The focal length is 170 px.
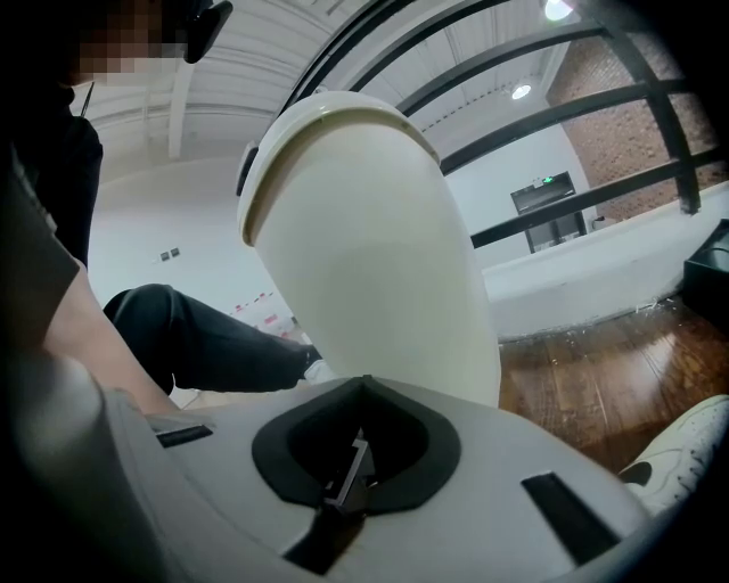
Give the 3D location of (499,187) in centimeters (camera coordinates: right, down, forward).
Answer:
(409.2, -311.8, 396.4)

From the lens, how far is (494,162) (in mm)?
3721

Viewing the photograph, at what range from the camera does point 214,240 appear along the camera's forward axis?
174.3 cm

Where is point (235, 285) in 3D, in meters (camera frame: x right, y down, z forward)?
(-1.580, -0.059, 1.824)

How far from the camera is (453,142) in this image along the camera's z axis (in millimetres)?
3824

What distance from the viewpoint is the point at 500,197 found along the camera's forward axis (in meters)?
4.042

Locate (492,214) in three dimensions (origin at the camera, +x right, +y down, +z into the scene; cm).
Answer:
(379.2, -223.4, 416.8)

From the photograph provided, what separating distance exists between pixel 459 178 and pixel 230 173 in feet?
17.704

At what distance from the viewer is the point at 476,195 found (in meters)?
4.097

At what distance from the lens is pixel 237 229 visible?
77.54 inches

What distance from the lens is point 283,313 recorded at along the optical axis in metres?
2.090

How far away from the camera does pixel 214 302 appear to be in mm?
1620

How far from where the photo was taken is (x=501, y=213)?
4.134 metres
